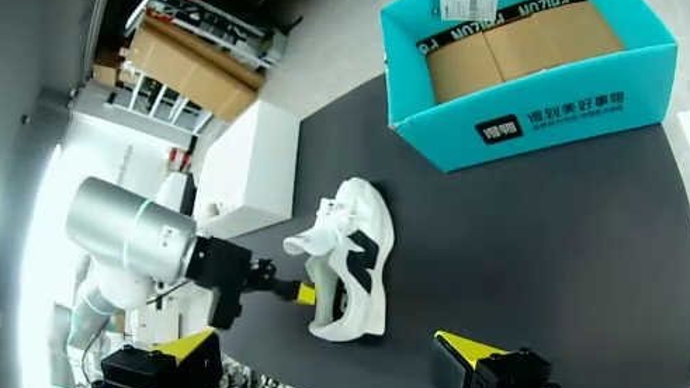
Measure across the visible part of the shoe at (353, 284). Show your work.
Actual size ≈ 23.7 cm
Endpoints: (327, 199), (368, 333)
Size in pixels = √((368 - 327)² + (333 - 199)²) = 140 px
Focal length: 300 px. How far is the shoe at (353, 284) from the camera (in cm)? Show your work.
Distance from the camera = focal length · actual size / size in pixels = 300 · 23.7 / 140 = 50.8 cm
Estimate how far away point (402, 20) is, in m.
0.439
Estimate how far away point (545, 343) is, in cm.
28.5
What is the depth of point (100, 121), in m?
3.699
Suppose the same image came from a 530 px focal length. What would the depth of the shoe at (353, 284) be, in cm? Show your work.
Distance from the camera = focal length · actual size / size in pixels = 530 · 23.7 / 140 = 89.7 cm
